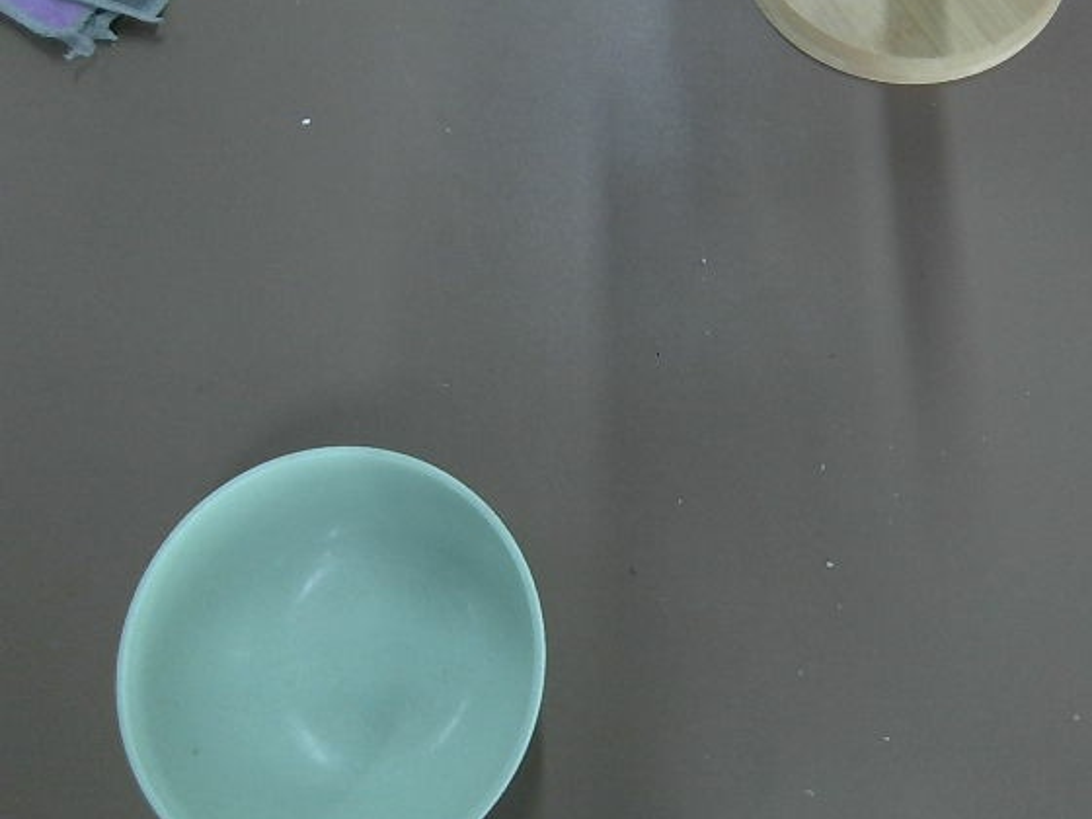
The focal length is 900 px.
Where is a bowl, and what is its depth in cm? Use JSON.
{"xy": [332, 658], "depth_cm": 33.2}
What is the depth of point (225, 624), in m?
0.318
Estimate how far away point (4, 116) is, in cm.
39.2
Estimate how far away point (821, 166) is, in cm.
38.2
